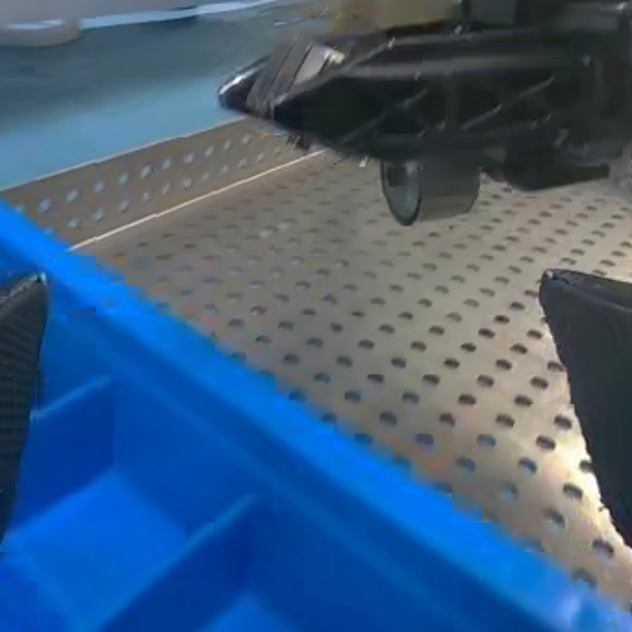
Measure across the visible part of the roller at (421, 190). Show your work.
True size ≈ 2.9 cm
Edge pixels: (385, 194), (479, 185)
Size in the image = √((479 − 385)² + (194 − 185)²) = 94 px
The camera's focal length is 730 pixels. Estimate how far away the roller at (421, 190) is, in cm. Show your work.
Distance = focal length × true size / size in the image = 730 × 2.9 / 94 = 22.5 cm
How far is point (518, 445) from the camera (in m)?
0.24
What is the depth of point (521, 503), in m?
0.22
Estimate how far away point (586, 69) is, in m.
0.17
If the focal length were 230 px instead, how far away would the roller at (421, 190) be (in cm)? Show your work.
Distance = focal length × true size / size in the image = 230 × 2.9 / 94 = 7.1 cm
